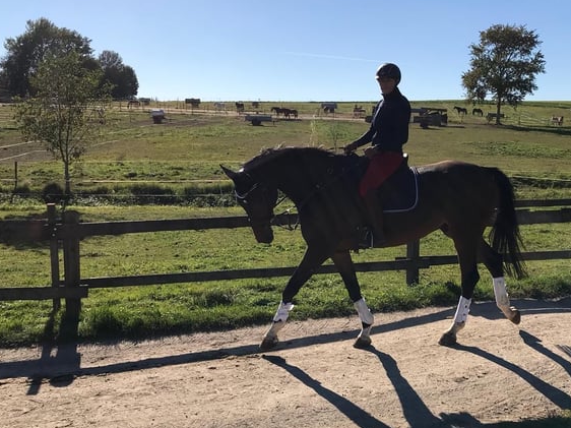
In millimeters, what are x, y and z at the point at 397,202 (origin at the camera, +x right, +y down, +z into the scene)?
(1409, -140, 6665)

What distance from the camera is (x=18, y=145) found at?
1519 inches

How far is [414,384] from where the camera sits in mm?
5585

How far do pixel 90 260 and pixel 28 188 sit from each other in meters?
12.0

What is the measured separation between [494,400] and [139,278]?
4956mm

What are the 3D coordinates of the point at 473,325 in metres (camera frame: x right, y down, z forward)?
(2.63, 1.56, 7.39)

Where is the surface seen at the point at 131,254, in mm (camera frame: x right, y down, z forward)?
(-3985, 1052, 14232)

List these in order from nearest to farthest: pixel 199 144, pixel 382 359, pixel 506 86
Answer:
pixel 382 359 < pixel 199 144 < pixel 506 86

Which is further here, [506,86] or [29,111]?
[506,86]

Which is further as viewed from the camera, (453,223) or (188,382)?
(453,223)

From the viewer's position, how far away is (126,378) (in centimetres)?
597

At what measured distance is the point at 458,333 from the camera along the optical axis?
702 cm

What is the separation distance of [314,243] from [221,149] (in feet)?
102

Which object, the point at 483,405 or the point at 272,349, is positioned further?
the point at 272,349

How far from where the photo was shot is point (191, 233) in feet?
58.6

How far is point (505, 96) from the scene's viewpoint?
217 feet

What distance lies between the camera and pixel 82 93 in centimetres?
2706

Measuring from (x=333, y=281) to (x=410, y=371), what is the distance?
4.71 m

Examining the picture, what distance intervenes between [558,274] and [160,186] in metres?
17.6

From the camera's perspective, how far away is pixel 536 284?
9031 millimetres

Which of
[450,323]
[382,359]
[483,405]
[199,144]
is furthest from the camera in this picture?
[199,144]

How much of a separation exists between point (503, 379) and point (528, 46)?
235ft

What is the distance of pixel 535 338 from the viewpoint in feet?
22.4
